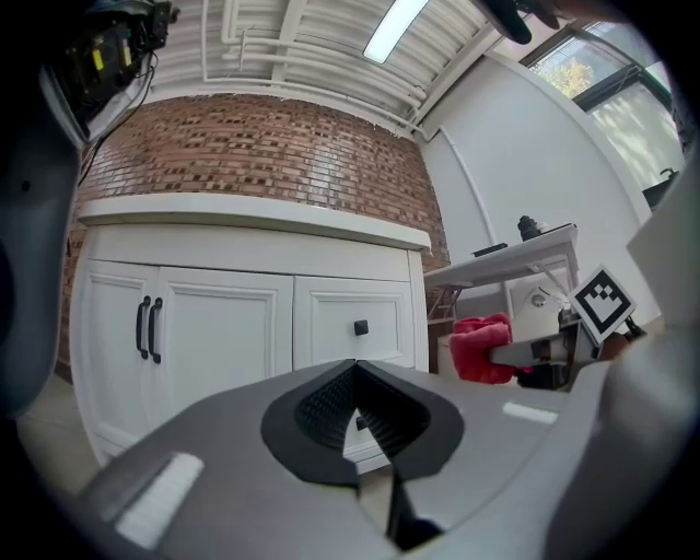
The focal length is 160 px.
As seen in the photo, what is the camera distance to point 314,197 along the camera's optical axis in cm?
93.3

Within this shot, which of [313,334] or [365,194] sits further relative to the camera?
[365,194]

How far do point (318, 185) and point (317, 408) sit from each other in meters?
1.13

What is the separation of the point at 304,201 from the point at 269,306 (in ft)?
2.61

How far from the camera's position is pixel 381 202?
1133mm

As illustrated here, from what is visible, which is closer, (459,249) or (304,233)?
(304,233)

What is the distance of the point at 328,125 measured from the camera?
1.16 metres

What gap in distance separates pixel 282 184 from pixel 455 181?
4.811 ft

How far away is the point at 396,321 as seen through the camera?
0.39m

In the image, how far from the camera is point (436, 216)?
137.8cm

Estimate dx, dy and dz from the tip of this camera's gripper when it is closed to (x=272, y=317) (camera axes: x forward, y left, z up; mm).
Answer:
(186, 160, -23)

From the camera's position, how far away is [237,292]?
28.4 centimetres

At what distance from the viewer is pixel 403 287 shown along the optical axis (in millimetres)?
418

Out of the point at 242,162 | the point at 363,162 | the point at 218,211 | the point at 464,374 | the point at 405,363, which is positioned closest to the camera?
the point at 464,374

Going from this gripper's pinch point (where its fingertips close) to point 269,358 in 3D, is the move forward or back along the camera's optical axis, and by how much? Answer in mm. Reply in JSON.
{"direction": "forward", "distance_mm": 168}

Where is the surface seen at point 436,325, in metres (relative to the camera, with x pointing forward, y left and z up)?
(0.993, -0.560, -0.312)

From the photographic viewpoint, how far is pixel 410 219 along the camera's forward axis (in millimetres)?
1217

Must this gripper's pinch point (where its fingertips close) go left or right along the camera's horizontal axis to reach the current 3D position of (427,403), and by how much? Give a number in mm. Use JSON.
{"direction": "right", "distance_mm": 24}

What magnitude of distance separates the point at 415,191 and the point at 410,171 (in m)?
0.28

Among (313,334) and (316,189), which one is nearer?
(313,334)

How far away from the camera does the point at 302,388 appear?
0.07 m

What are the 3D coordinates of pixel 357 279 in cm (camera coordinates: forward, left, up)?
(38.0, -1.3, -0.3)

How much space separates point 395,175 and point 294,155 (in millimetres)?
845

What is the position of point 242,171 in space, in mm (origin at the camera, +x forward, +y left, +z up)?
(792, 665, 652)

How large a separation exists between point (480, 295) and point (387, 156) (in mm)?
1440

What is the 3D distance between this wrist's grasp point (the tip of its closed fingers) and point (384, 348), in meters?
0.29

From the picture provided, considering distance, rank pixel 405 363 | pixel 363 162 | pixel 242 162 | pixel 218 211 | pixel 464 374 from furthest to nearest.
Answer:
pixel 363 162, pixel 242 162, pixel 405 363, pixel 218 211, pixel 464 374
